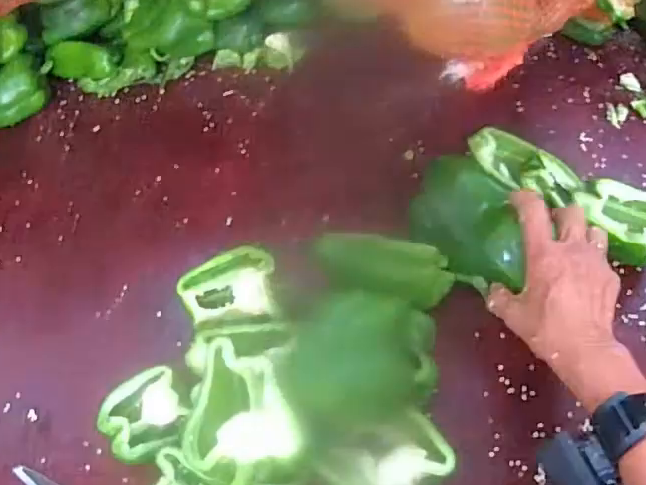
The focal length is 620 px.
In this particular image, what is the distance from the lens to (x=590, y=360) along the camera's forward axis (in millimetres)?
385

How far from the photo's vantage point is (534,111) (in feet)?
2.12

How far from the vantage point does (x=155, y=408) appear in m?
0.47

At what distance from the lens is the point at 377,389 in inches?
16.65

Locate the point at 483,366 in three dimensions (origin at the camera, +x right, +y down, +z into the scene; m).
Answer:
(0.135, 0.101, 0.497)

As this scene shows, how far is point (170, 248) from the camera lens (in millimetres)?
583

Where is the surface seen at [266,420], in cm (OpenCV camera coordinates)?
(-3.9, 12.1, 40.6)

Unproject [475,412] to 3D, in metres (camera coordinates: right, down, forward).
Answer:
(0.125, 0.136, 0.476)

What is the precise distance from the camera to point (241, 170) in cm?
62.8

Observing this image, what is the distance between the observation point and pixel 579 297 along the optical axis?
41.4 centimetres

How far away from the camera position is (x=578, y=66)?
689 mm

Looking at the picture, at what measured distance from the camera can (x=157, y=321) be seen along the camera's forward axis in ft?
1.76
